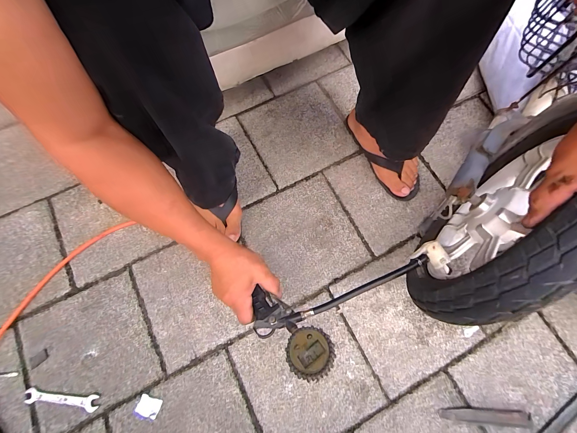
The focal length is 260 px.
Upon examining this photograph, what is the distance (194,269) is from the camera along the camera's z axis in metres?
0.582

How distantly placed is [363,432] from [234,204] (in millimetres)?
515

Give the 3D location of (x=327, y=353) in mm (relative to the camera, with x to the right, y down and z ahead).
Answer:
(55, 195, 368)

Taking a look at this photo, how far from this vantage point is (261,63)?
0.624m

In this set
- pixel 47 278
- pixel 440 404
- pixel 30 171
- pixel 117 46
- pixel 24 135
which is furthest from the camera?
pixel 24 135

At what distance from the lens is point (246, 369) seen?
1.719 feet

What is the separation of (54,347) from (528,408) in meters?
0.949

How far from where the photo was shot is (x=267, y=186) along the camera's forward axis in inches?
25.22

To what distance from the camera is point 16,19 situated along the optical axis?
0.181 meters

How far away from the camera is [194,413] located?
496mm

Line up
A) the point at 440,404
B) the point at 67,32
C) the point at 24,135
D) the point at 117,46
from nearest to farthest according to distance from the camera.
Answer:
the point at 67,32
the point at 117,46
the point at 440,404
the point at 24,135

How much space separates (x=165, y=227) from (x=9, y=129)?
736mm

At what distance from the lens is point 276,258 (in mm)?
590

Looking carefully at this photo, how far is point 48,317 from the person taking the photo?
0.549m

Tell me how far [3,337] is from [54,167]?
1.299 ft

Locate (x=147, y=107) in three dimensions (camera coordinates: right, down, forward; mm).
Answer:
(-160, -124, 296)

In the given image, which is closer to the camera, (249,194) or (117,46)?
(117,46)

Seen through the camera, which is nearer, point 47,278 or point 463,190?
point 463,190

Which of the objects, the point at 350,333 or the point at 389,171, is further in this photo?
the point at 389,171

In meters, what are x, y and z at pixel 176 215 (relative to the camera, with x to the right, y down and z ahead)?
(-0.156, -0.001, 0.361)

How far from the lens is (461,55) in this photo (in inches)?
12.57

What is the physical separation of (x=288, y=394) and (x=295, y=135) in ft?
1.941

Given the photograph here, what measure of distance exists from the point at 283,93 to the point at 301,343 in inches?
25.29
